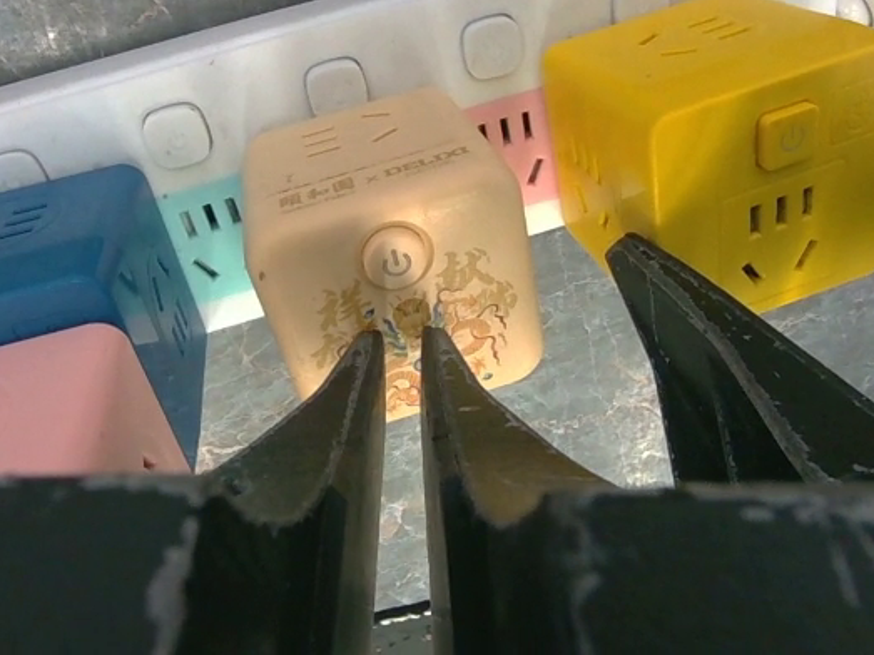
Between the white power strip at (159, 107) and the image centre, which has the smaller pixel x-coordinate, the object or the centre?
Answer: The object.
If a scanner bar swept this photo starting at its right side, which would it pass over sooner, the white power strip at (159, 107) or the blue cube at (10, 266)?
Answer: The white power strip.
Gripper's trailing side when heading for the blue cube at (10, 266), camera view: left or right?
Answer: Right.
Sliding a ruler held flat across the picture from its top edge downward, which of the pink cube at (40, 405) or the white power strip at (159, 107) does the ruler reach first?
Answer: The white power strip.
